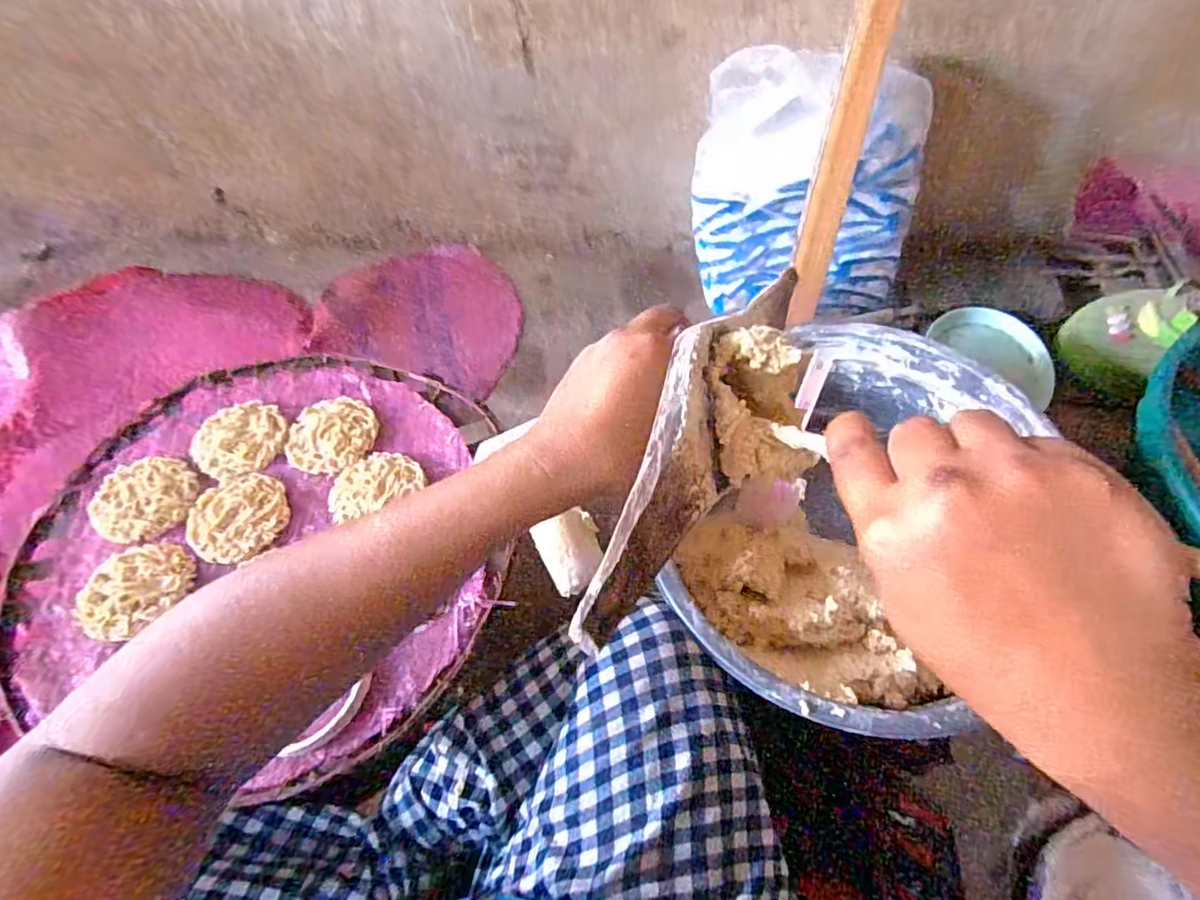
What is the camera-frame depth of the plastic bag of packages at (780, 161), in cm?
75.9
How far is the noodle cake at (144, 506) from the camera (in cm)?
49.5
